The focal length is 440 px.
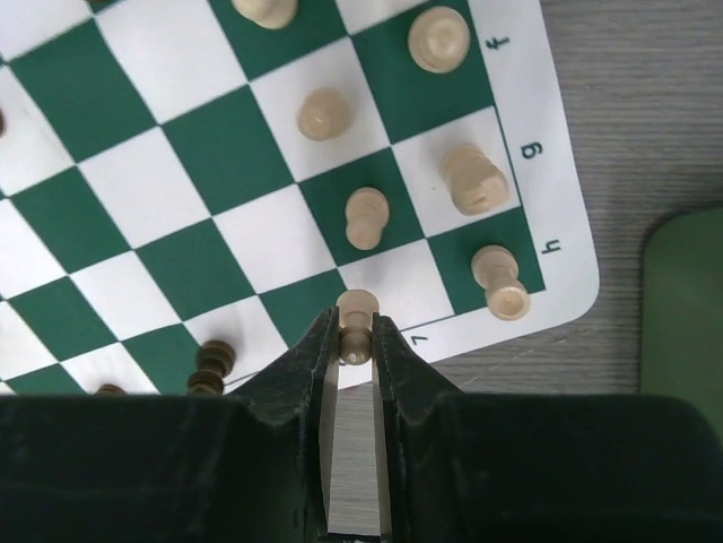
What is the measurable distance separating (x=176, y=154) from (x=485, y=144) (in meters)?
0.11

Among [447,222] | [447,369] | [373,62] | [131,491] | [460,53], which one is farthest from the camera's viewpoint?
[447,369]

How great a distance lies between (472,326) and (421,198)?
0.197 feet

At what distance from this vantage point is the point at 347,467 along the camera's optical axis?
23.2 centimetres

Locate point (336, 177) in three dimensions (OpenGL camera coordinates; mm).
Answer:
(-10, 34, -160)

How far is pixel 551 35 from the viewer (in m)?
0.14

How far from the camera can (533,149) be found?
0.15m

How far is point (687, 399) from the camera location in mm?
150

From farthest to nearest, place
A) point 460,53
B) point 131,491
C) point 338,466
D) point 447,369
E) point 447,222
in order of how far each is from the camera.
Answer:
point 338,466
point 447,369
point 447,222
point 460,53
point 131,491

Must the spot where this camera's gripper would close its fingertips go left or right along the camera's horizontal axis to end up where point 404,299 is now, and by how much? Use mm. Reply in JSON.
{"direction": "right", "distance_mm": 20}

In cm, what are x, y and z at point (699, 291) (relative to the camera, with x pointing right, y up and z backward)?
(10.1, -0.6, -13.1)

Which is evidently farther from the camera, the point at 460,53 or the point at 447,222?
the point at 447,222

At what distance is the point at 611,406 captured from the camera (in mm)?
34

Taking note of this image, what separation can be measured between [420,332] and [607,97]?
0.356ft

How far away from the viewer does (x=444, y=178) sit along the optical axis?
0.15m

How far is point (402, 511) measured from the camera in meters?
0.07

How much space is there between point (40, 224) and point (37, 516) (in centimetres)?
18.8

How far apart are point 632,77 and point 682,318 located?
0.259 feet

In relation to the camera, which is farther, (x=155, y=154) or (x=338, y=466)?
(x=338, y=466)

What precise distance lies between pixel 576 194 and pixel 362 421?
0.14 meters

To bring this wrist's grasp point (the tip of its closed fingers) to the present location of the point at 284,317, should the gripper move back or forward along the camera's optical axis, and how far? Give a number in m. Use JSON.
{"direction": "forward", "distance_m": 0.040}

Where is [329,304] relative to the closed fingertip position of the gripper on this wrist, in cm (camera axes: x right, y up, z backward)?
(-1.1, 0.4, -3.5)

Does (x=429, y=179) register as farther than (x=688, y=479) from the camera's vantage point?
Yes

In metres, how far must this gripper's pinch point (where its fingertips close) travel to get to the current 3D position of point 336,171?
0.06

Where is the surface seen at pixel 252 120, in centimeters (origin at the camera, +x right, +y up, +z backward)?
(-3.8, 5.2, -15.3)

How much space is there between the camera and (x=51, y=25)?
14.3cm

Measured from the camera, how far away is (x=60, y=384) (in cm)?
21.8
